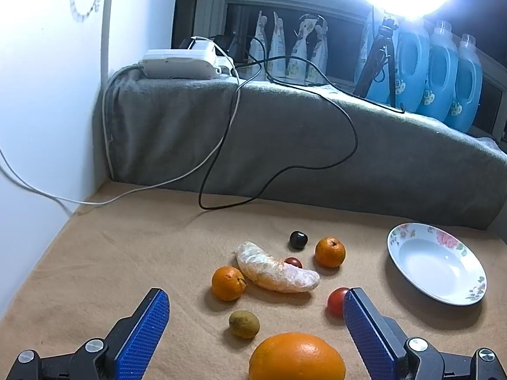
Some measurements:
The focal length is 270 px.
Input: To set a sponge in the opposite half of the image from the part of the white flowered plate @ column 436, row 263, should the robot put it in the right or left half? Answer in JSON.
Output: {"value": "left"}
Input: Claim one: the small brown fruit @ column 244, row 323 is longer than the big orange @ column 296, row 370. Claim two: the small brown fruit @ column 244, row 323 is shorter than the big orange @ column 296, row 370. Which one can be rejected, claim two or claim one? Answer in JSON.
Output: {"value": "claim one"}
